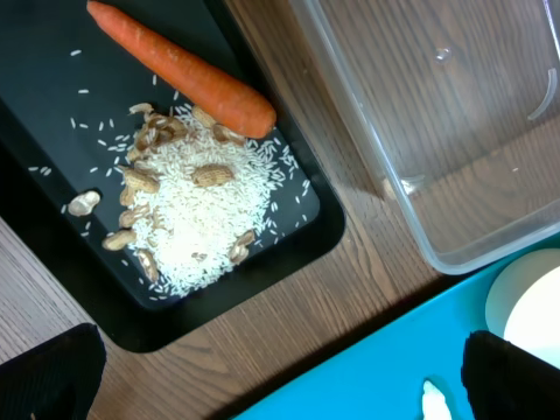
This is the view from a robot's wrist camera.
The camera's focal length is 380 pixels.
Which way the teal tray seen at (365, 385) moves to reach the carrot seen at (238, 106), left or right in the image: left.
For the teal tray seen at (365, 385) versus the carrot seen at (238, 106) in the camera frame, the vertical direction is down.
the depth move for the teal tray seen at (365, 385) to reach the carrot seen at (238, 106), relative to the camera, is closer
